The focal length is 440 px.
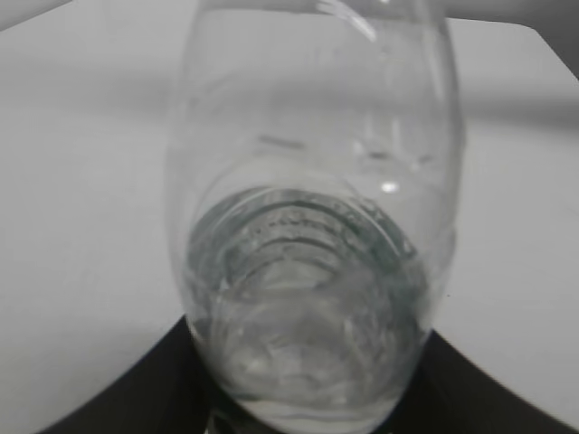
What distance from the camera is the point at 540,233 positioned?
0.247 meters

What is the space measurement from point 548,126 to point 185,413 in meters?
0.360

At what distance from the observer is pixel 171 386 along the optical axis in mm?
79

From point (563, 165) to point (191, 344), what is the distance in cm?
30.5

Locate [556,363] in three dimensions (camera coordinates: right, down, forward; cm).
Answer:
(10.9, 6.6, 18.4)

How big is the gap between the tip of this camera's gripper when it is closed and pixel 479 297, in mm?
118

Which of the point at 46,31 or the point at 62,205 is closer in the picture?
the point at 62,205

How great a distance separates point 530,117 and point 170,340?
1.167 feet

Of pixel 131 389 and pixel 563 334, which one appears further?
pixel 563 334

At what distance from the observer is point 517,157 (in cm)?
30.6

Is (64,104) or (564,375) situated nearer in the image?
(564,375)

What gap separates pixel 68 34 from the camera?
0.363m

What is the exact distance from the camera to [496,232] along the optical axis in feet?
0.790

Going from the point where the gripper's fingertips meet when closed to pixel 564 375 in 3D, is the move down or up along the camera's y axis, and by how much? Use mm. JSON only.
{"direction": "down", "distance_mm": 37}

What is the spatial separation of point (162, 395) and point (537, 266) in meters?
0.210

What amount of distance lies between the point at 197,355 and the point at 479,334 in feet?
0.452

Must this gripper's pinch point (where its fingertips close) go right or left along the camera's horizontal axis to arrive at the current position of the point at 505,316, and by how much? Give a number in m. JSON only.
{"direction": "right", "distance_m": 0.092}

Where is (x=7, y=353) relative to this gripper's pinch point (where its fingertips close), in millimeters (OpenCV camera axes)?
(-104, 21, 40)

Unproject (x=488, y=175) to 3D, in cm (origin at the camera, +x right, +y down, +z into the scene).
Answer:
(12.4, -1.8, 28.2)

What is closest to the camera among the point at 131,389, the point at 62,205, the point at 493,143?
the point at 131,389

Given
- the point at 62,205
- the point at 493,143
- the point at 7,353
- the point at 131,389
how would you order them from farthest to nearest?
the point at 493,143 > the point at 62,205 > the point at 7,353 > the point at 131,389

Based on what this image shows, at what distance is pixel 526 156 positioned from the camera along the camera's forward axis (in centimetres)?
30.8

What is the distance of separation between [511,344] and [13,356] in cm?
19.3

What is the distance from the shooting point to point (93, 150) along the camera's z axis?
10.19 inches

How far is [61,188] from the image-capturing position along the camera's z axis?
0.754ft

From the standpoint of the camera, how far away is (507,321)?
0.196 metres

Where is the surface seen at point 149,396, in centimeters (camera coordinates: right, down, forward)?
(-2.4, 3.2, 7.5)
